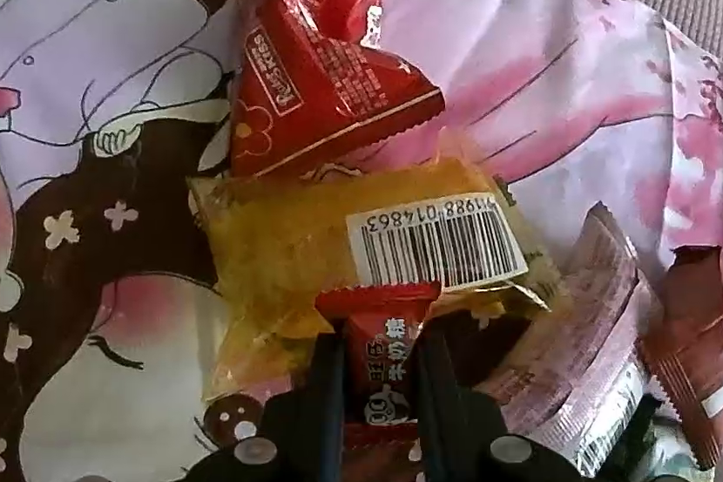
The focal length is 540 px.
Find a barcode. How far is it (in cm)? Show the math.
Position in the image: (455, 240)
Edges: (429, 201), (444, 288)
Size in the image = sqrt((444 - 429)^2 + (288 - 201)^2) = 88 px
Actual size: about 2.2 cm
Distance = focal length * actual size / size in the image = 540 * 2.2 / 88 = 13.5 cm
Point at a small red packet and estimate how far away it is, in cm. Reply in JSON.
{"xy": [320, 94], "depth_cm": 15.2}
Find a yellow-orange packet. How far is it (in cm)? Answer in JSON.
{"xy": [286, 240], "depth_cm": 13.1}
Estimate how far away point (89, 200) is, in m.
0.156
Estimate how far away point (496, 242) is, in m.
0.139
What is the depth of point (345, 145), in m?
0.155
